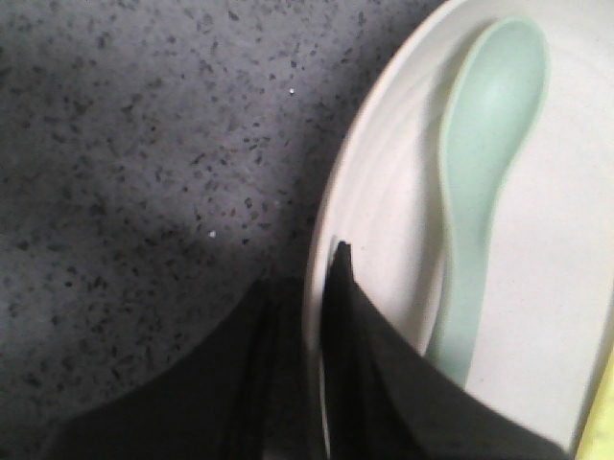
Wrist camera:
* **closest between the spot at (246, 310) and the spot at (270, 254):** spot at (246, 310)
* **the spot at (406, 143) observed depth (centimeters):** 14.7
* **farther of the spot at (15, 419) and the spot at (340, 75):** spot at (340, 75)
